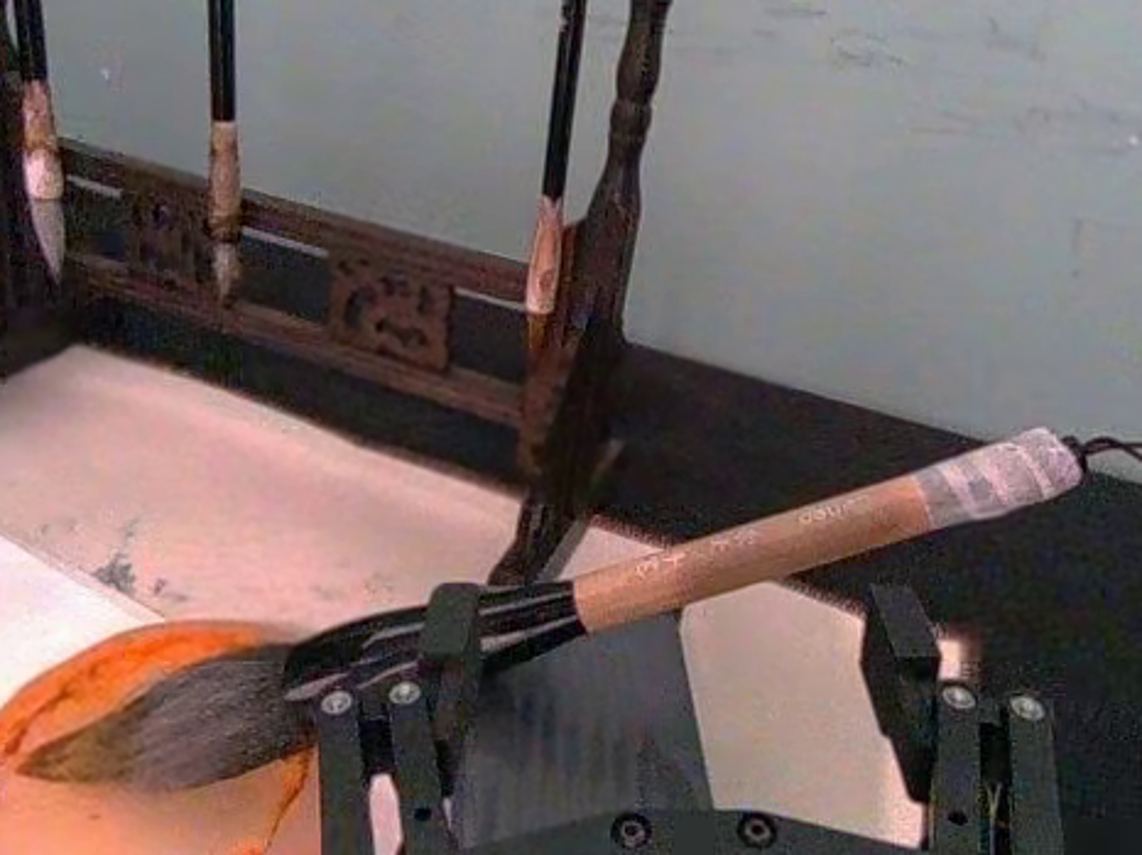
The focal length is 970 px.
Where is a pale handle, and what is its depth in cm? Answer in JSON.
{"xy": [1003, 478], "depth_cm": 20.5}
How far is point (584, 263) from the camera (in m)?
0.301
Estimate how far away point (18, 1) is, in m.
0.331
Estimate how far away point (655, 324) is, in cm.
51.0
